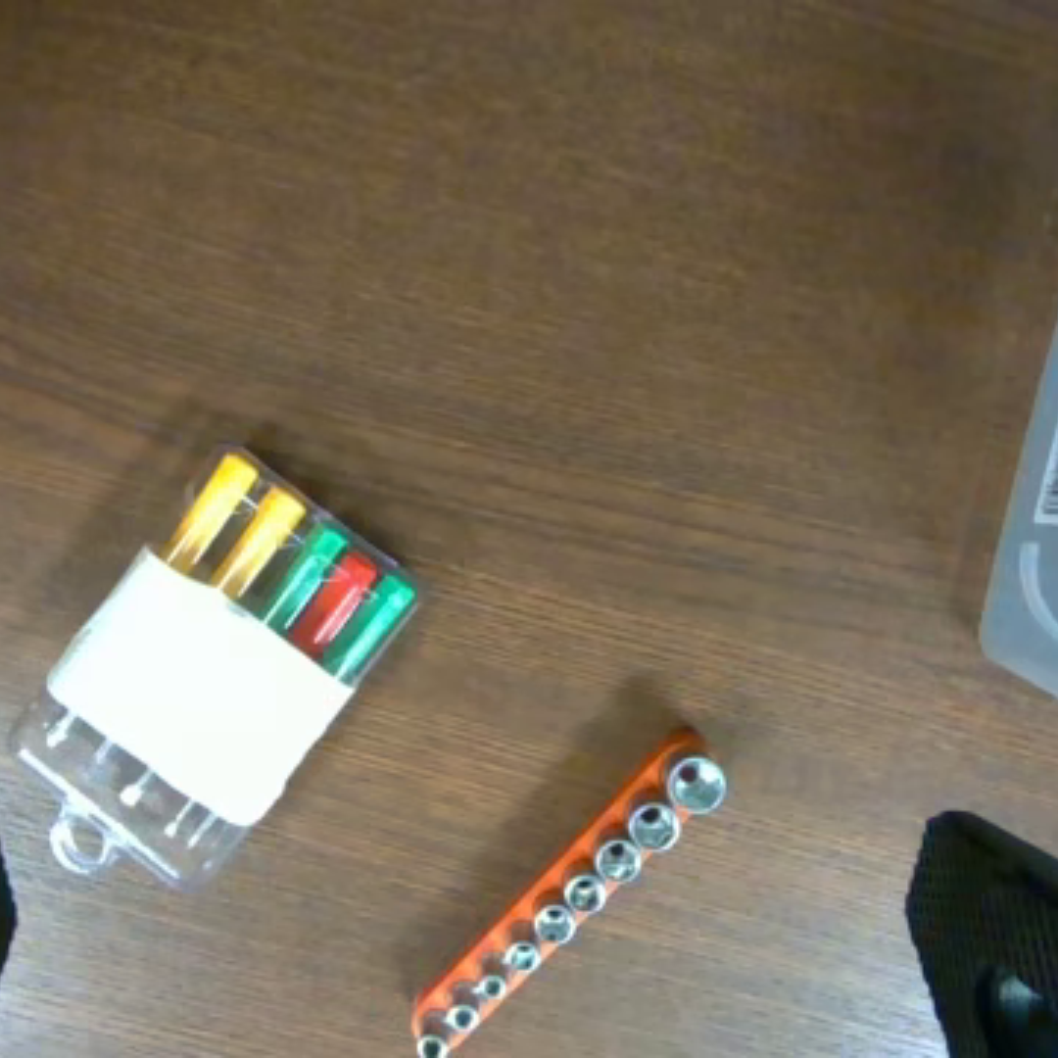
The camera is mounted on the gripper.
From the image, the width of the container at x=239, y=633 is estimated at 6.8 cm.
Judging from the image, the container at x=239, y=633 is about 13.2 cm long.
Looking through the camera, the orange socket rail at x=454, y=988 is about 27.5 cm away.
